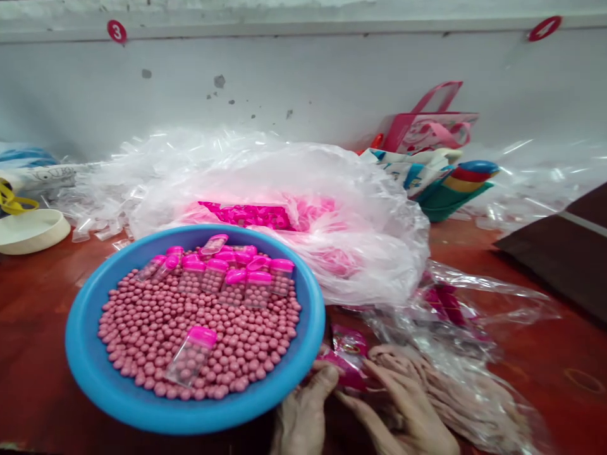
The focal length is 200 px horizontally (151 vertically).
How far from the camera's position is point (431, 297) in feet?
1.430

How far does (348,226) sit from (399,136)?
0.557 meters

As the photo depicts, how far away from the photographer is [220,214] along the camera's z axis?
432 mm

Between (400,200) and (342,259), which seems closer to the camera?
(342,259)

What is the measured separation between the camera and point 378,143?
79.2 centimetres

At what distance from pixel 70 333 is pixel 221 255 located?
22.8 centimetres

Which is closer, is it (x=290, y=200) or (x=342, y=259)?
(x=342, y=259)

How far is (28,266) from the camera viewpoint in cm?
27.3

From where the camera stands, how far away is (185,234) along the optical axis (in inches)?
13.02

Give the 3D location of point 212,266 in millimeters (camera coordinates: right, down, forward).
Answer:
(-148, 87, 306)

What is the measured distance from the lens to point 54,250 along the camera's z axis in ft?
1.042

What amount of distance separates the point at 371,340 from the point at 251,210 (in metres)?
0.399

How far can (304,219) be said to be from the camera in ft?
1.393

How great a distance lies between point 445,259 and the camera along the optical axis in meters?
0.598

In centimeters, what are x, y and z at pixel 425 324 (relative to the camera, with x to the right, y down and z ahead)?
(16.6, 18.9, 37.1)

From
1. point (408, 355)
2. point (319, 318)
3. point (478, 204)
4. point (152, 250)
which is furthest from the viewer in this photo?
point (478, 204)

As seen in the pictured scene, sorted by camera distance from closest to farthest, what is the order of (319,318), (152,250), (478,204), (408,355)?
(319,318) → (152,250) → (408,355) → (478,204)

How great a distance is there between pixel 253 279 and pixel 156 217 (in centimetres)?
27.8

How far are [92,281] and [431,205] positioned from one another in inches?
31.49

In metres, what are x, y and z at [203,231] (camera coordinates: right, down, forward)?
(-0.186, 0.012, 0.347)

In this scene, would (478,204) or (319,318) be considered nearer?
(319,318)

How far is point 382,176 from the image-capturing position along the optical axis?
0.379 meters

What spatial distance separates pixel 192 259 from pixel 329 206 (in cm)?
30.5
